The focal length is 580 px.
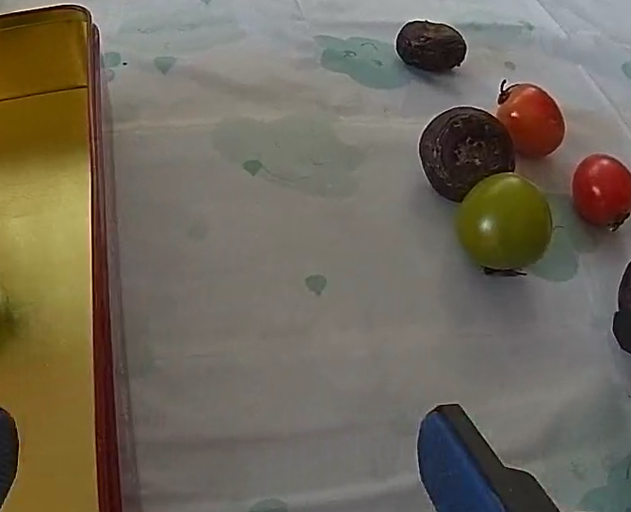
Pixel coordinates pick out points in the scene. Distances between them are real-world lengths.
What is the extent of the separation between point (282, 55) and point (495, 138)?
0.392 feet

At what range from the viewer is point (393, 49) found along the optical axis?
29.9 cm

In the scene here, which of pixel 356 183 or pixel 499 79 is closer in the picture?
pixel 356 183

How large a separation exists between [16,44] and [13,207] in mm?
76

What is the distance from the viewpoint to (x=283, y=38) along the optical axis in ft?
0.960

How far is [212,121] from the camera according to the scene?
0.251 meters

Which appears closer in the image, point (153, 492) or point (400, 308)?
point (153, 492)

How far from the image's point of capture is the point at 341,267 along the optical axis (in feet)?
0.706

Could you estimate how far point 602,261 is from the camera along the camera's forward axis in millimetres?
235

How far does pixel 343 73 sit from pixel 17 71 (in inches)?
6.22

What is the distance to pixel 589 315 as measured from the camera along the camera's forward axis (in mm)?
218

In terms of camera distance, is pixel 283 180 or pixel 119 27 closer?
pixel 283 180

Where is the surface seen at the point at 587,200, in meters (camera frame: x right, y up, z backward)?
(0.121, 0.024, -0.235)

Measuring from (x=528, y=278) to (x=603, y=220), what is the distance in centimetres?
4.8

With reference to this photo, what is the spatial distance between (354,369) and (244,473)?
5.1cm

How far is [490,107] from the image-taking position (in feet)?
0.925

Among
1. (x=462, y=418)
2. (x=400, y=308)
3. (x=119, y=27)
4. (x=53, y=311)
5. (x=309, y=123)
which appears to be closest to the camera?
(x=462, y=418)

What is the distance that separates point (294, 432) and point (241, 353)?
0.032m

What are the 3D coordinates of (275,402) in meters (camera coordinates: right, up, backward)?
(-0.012, -0.047, -0.183)

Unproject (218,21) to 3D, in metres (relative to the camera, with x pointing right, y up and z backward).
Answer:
(-0.050, 0.129, -0.297)

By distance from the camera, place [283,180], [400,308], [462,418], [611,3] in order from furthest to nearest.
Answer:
[611,3], [283,180], [400,308], [462,418]

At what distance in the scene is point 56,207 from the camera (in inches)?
8.41

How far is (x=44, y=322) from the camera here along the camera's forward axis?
0.185 m
